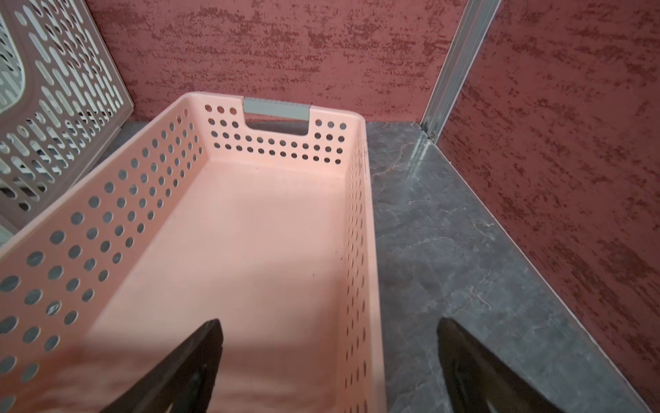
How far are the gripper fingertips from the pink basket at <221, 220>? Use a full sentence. Measured from the fingertips, the pink basket is 0.196 m away.
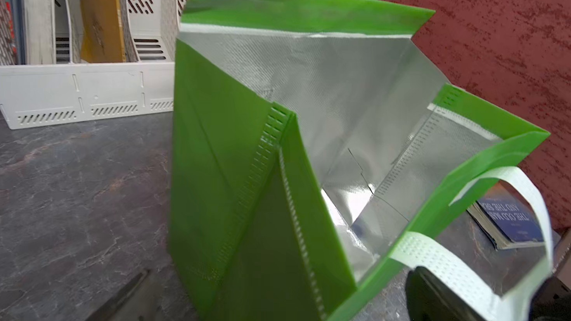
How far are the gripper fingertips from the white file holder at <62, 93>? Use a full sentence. Measured from the fingertips, the white file holder at <62, 93> is 0.406 m away.
